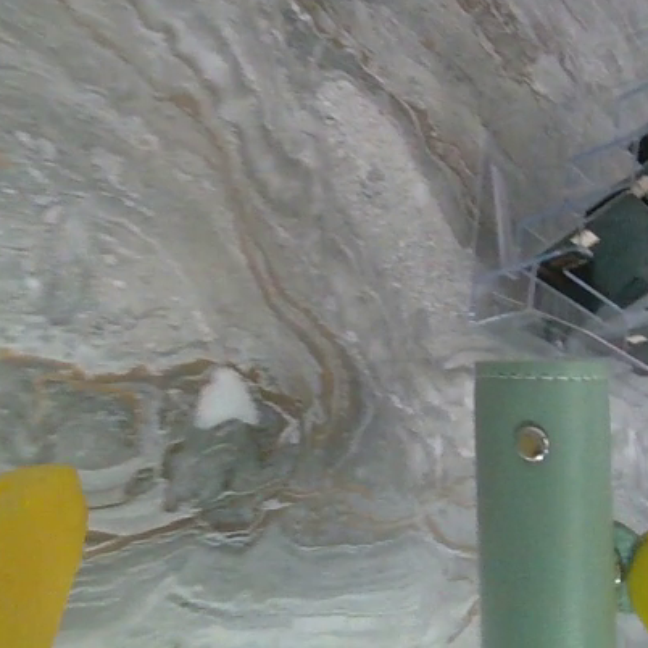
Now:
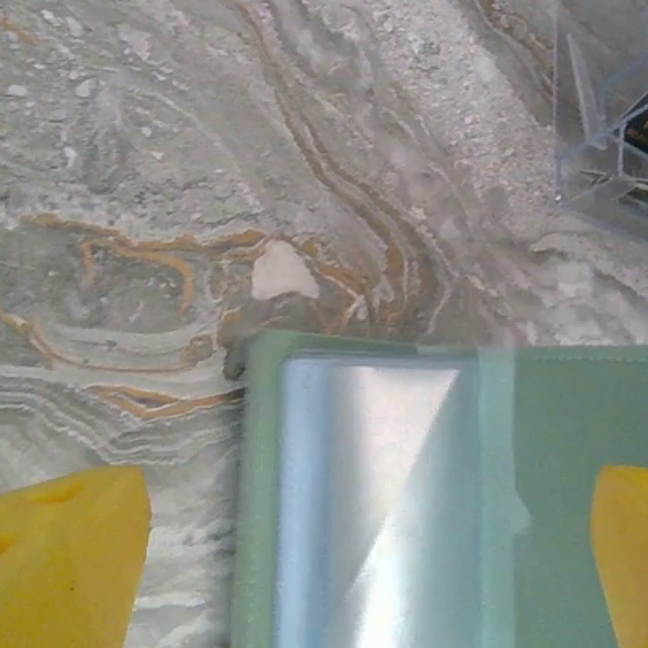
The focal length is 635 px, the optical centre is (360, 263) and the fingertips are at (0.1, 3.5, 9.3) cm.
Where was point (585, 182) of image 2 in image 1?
[495, 303]
